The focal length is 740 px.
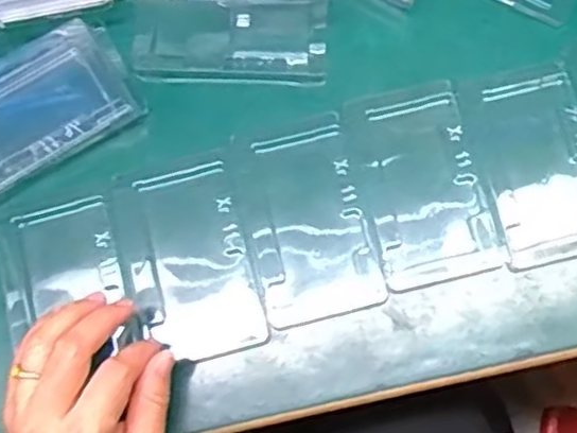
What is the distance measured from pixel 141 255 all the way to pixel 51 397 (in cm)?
11.4

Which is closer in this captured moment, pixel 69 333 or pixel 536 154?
pixel 69 333

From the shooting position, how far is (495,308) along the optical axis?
45.2 cm

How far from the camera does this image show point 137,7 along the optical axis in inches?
20.09

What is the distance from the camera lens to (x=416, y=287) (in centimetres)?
45.8

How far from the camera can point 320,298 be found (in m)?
0.459

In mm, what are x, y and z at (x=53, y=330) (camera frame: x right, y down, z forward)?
(-126, 61, 405)

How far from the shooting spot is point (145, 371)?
1.349ft

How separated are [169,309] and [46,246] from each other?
9.1 centimetres

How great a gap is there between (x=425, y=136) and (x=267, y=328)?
158mm

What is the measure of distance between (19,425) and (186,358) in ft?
0.342

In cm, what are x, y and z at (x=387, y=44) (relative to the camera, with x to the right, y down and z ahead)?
(6.7, -11.7, 49.9)

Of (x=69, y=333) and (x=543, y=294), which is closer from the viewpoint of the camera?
(x=69, y=333)

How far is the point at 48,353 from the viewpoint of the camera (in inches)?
15.61

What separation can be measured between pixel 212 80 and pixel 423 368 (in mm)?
233

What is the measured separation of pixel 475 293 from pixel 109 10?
305 mm

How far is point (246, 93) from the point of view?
1.619ft

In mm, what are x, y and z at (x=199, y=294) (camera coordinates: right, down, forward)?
(-55, 49, 464)

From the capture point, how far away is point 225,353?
0.455 metres

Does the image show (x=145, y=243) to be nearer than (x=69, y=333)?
No

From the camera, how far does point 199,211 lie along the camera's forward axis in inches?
18.47
